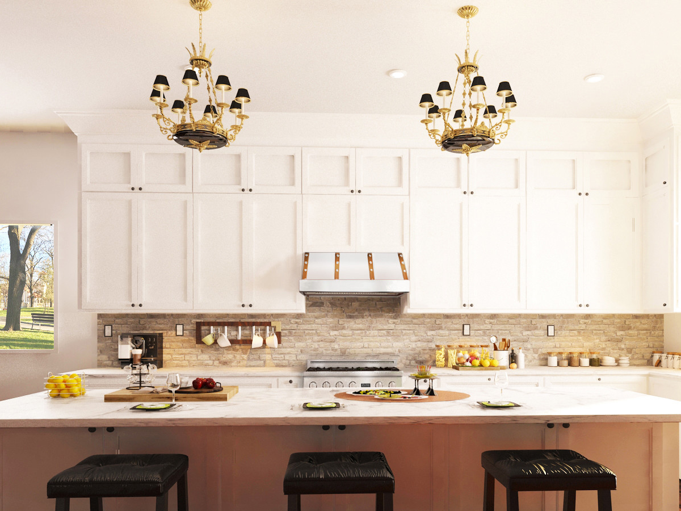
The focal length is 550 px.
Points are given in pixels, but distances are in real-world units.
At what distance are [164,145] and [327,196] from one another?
4.80 feet

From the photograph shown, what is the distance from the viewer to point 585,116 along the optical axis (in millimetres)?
4736

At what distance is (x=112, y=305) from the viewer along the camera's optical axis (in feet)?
15.4

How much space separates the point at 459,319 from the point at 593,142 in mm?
1997

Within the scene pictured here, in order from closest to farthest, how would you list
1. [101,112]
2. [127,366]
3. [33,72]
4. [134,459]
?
[134,459] → [127,366] → [33,72] → [101,112]

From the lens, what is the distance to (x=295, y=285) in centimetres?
474

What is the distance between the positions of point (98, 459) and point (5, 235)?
3679 mm

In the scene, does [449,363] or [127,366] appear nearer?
[127,366]

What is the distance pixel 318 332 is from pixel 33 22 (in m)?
3.21

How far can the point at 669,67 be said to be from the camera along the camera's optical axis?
3.71 metres

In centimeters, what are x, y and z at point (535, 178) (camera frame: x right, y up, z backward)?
(173, 68, -486)

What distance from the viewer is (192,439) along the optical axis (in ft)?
9.22

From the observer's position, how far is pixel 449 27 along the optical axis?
3154mm

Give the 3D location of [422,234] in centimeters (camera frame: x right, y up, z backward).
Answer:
(72, 19, -480)

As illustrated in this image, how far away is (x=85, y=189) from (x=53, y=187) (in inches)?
29.5

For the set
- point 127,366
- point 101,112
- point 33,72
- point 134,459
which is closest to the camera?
point 134,459

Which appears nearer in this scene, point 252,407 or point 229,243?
point 252,407

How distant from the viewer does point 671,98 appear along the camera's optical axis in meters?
4.31

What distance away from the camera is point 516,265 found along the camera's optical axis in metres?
4.81

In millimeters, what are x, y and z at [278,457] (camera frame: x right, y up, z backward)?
(-311, -1020, -2799)

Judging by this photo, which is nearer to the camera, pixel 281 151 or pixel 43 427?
pixel 43 427

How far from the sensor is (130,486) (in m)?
2.27

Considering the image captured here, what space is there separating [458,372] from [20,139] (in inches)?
179
